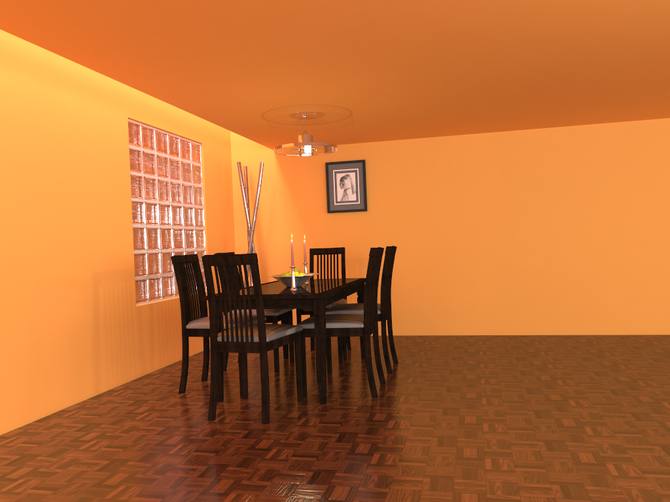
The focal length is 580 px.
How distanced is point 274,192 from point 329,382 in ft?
7.68

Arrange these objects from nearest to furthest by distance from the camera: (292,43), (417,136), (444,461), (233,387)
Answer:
(444,461)
(292,43)
(233,387)
(417,136)

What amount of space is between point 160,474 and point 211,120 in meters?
2.54

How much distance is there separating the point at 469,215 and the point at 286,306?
2.43m

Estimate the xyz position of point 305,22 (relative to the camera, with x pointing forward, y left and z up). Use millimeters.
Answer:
(2307, 118, 909)

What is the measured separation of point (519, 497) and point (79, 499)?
145cm

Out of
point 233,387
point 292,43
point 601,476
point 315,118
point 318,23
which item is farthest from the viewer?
point 315,118

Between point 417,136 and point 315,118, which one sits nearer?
point 315,118

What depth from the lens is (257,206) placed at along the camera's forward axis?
5.05 meters

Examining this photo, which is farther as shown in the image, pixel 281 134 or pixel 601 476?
pixel 281 134

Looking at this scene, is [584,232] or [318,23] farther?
[584,232]

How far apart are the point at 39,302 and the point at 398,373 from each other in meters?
2.09

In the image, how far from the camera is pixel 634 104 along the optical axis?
4.05 m

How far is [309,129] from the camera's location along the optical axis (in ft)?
14.6

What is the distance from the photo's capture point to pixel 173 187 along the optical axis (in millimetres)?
4402

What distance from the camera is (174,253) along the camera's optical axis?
436cm

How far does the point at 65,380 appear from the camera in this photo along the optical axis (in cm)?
314

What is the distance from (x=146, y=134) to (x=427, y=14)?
246cm

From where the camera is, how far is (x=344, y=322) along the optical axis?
3122 millimetres

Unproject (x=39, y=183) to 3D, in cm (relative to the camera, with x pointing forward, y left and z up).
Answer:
(301, 153, 35)

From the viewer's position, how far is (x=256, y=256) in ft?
8.86

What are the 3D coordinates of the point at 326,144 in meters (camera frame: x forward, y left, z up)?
(3.77, 0.05, 0.69)

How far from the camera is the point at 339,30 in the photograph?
94.8 inches
